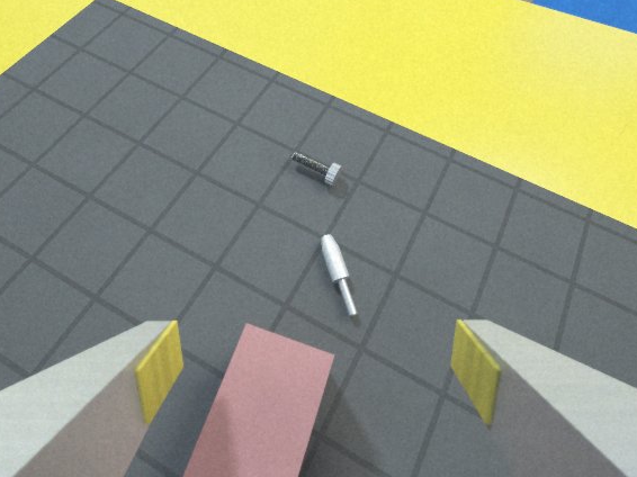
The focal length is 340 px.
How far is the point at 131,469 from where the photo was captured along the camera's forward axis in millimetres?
132

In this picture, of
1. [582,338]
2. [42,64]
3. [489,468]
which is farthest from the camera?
[42,64]

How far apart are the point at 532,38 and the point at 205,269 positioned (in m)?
0.273

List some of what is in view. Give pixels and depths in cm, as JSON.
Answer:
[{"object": "plug", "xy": [338, 270], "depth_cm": 16.1}, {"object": "block", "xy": [257, 426], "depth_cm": 10.2}, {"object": "bolt", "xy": [319, 168], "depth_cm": 18.4}]

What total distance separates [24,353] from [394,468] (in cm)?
16.8

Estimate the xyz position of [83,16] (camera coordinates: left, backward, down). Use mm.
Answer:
(162, -231, -153)

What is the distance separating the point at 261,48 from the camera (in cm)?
22.8

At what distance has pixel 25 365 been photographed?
0.474 feet

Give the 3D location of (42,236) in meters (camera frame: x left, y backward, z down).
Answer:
(0.140, -0.168, -0.001)

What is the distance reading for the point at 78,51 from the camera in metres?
0.218

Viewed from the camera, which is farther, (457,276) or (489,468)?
(457,276)

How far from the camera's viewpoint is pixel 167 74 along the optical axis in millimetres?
214

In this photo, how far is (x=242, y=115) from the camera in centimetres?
20.5

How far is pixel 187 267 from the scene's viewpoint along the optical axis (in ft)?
0.545

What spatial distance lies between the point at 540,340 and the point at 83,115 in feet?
0.904

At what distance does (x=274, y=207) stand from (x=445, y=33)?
0.183 meters

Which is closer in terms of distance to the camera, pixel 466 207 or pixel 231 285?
pixel 231 285

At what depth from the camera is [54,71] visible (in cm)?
21.0
